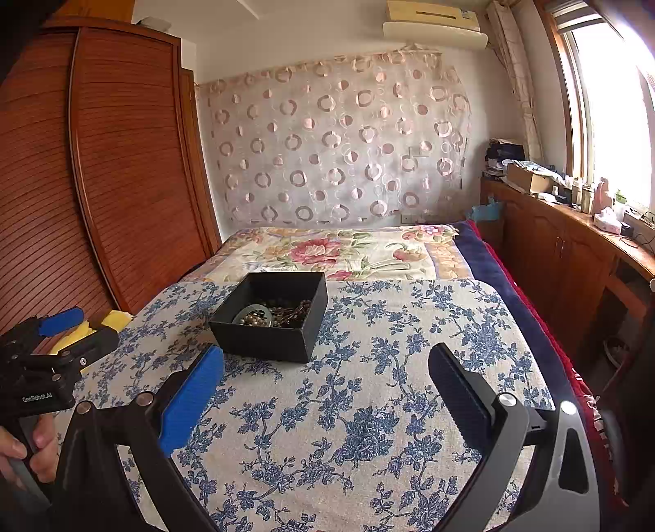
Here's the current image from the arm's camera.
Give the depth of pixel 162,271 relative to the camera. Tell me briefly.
1.045 m from the camera.
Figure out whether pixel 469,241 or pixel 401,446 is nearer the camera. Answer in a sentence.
The closer one is pixel 401,446.
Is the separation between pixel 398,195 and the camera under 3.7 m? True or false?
True.
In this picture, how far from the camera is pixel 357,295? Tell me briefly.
About 0.410 m.
